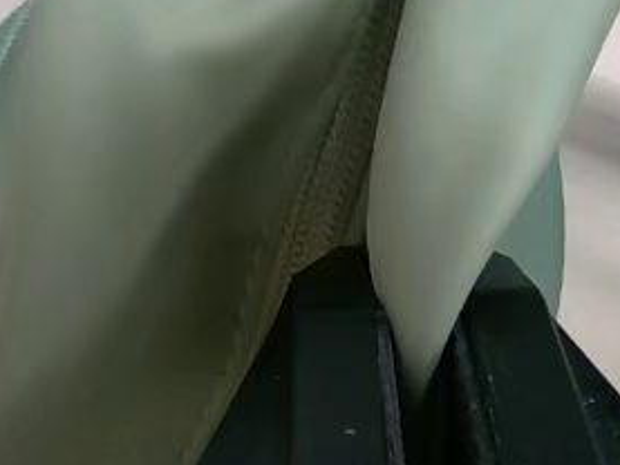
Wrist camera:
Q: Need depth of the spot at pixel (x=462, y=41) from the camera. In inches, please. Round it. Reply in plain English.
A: The z-distance from the camera to the spot at pixel (x=462, y=41) is 3 inches.
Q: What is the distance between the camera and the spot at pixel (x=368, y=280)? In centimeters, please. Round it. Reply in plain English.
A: In camera coordinates, the spot at pixel (x=368, y=280) has a depth of 7 centimeters.
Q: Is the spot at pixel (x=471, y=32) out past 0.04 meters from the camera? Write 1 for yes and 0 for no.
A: 1
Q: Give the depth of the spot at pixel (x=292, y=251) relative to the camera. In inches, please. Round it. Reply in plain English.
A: In this image, the depth of the spot at pixel (x=292, y=251) is roughly 4 inches.
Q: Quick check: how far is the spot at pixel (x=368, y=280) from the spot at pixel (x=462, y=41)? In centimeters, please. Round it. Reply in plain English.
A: The real-world distance between the spot at pixel (x=368, y=280) and the spot at pixel (x=462, y=41) is approximately 2 centimeters.
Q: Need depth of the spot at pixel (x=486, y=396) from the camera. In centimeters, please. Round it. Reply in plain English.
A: The estimated depth of the spot at pixel (x=486, y=396) from the camera is 6 centimeters.
